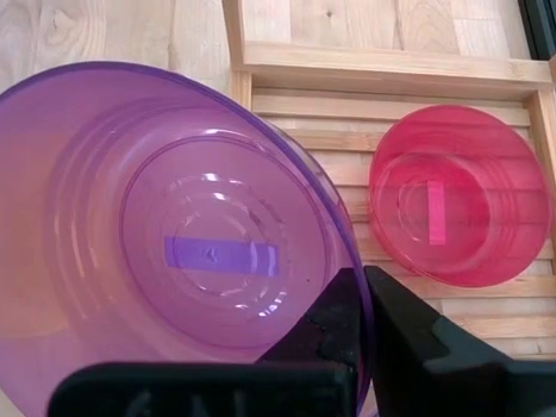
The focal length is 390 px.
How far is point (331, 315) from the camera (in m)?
0.074
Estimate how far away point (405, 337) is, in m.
0.066
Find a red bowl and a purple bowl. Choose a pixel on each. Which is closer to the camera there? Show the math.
Red bowl: pixel (460, 201), depth ≈ 28.2 cm
Purple bowl: pixel (150, 242), depth ≈ 13.8 cm
Comparison: 13.8 < 28.2
Answer: purple bowl
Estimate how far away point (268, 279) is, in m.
0.133
